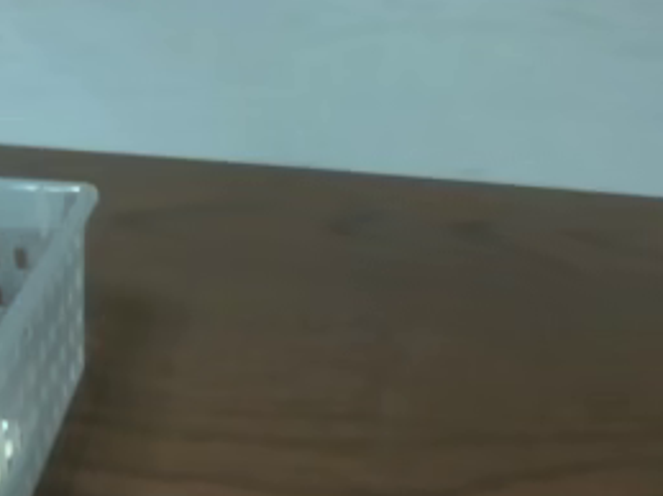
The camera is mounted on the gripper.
- nearer of the point at (551,356) and the point at (103,226): point at (551,356)
- the point at (492,88) camera range (cm): 59
- the point at (536,377) depth from viewpoint (cm): 42
- the point at (24,410) camera range (cm): 30
- camera depth of the point at (157,377) (cm): 40
- sensor-to-point at (57,67) distance (cm): 59
